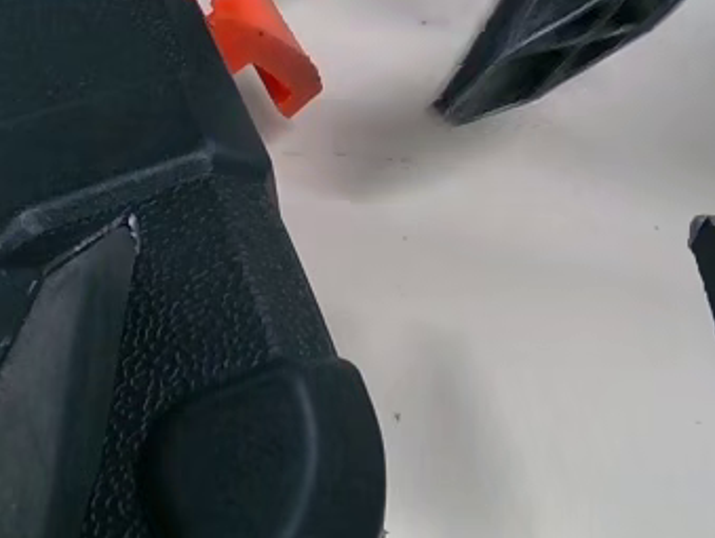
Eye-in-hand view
estimated 3D distance, the latch located at (233, 24) to the point at (100, 138) (mm) = 53
estimated 3D distance, the point at (81, 469) to the point at (439, 24) (mm) = 162
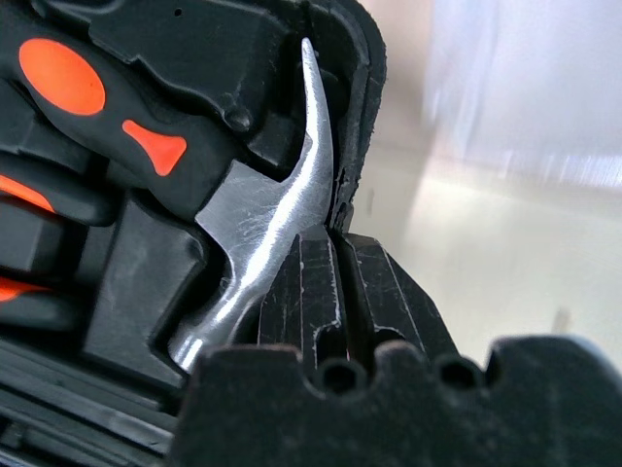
estimated 3D distance, the hammer located at (258, 234) to the point at (46, 33) (mm) = 92
estimated 3D distance, the point at (311, 305) to the point at (493, 248) (mm) = 114
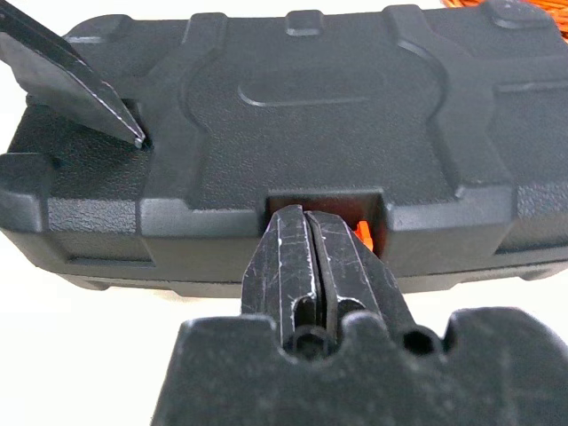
estimated 3D distance, the point at (18, 133) to the point at (175, 101) (mm) = 61
estimated 3D distance, the point at (124, 110) to the point at (112, 76) (mm) = 42
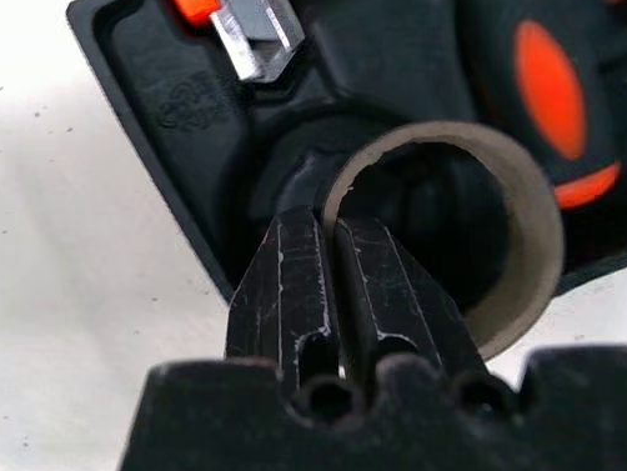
estimated 3D distance, the point at (55, 366) to the tape roll located at (459, 228) (mm) = 119
estimated 3D distance, the point at (568, 5) to the point at (511, 185) (mm) = 43
